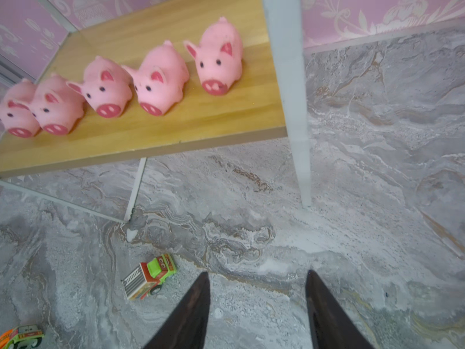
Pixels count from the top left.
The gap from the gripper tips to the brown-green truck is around 203 mm.
